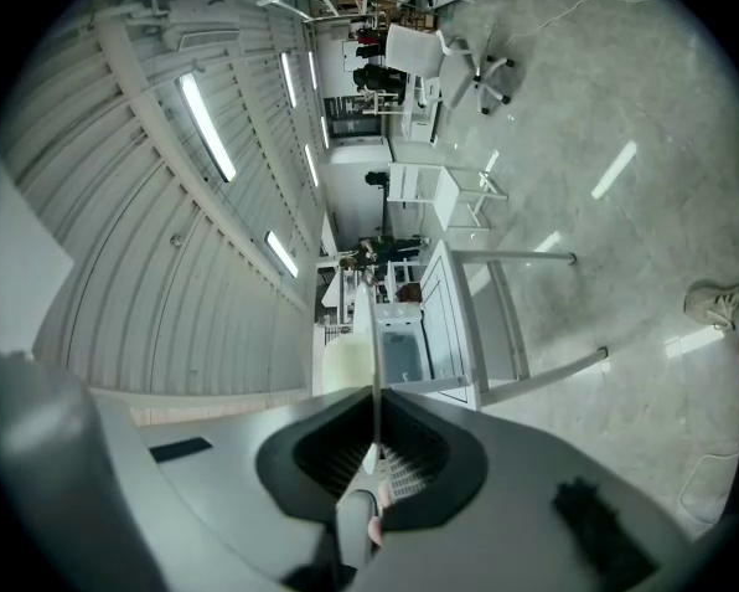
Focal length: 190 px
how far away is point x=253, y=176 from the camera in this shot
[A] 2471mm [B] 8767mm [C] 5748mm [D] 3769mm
A
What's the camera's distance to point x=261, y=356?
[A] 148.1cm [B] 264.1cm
B
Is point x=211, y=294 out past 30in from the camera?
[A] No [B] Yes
B
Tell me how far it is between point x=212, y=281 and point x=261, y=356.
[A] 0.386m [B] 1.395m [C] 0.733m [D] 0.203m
B
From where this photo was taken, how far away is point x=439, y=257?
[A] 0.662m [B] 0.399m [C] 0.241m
A
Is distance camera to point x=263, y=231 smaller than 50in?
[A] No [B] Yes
A
